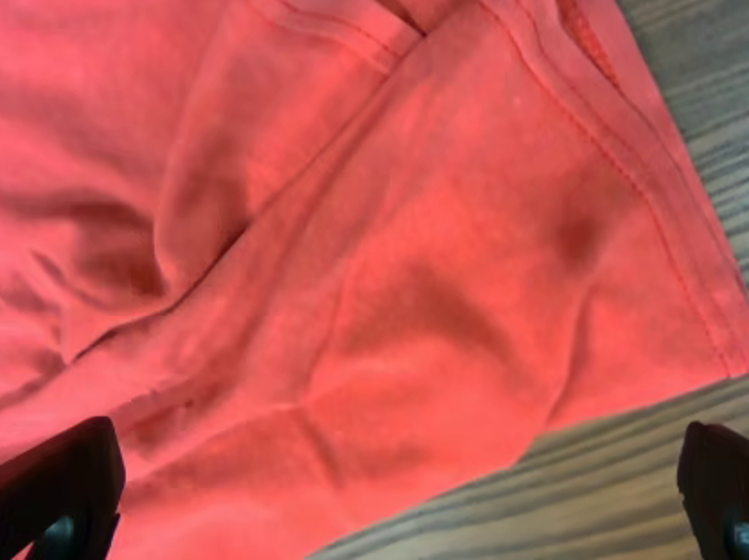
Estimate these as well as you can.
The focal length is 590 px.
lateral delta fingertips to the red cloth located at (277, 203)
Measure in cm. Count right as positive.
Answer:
-4.2
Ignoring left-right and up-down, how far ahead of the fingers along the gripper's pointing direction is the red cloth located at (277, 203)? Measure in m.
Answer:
0.096
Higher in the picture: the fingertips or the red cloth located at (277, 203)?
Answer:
the red cloth located at (277, 203)
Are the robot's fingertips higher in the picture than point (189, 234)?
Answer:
no
